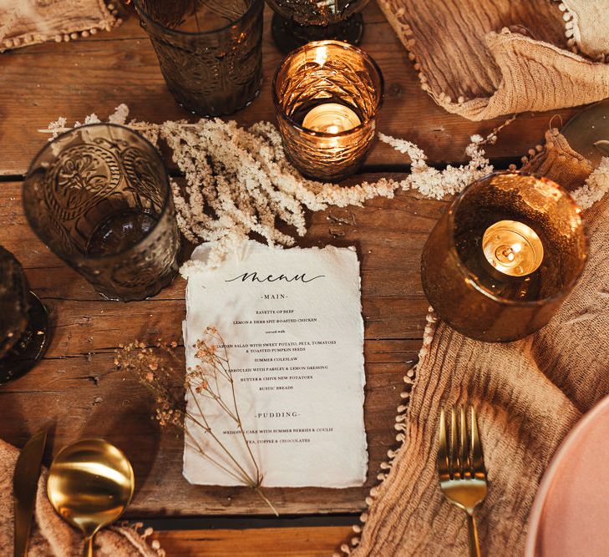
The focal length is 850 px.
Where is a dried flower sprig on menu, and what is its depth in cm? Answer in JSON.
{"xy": [200, 390], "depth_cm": 48.9}
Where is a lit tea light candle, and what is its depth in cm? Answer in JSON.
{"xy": [512, 248], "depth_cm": 49.8}
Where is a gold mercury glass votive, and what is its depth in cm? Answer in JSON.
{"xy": [504, 257], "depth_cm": 49.8}
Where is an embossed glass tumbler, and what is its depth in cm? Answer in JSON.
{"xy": [105, 209], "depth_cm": 50.7}
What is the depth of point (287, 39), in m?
0.560
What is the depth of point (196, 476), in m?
0.484
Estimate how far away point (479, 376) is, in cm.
49.8
